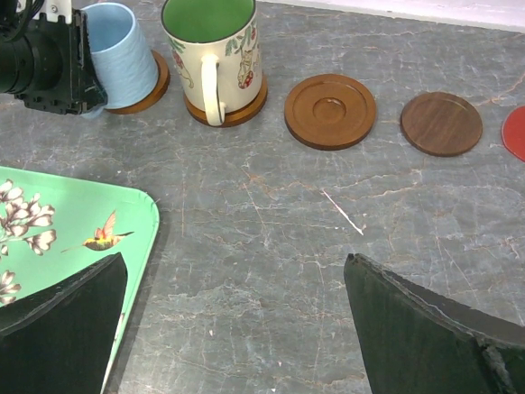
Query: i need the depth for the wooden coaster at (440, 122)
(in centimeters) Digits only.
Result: 45.2
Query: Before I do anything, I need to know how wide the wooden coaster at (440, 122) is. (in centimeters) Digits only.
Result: 9.1
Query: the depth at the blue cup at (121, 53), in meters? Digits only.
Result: 0.443
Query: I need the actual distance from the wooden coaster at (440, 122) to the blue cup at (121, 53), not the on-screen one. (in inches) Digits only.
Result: 14.8
